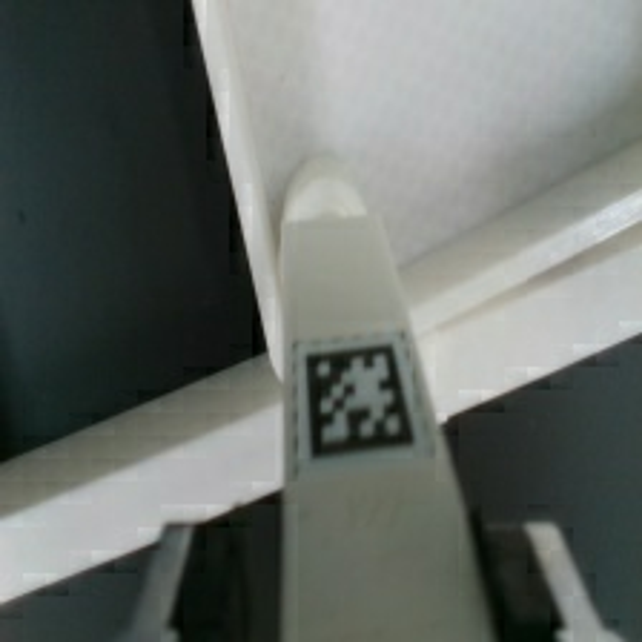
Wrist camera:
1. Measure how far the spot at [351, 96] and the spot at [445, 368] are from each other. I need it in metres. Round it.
0.07 metres.
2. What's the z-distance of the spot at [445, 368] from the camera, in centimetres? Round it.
17 centimetres.
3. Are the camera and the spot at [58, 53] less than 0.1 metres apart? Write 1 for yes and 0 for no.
0
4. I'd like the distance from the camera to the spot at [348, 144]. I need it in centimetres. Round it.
17 centimetres.
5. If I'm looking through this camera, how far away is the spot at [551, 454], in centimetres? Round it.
21 centimetres.
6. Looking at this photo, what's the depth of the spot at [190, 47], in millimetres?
168 millimetres.
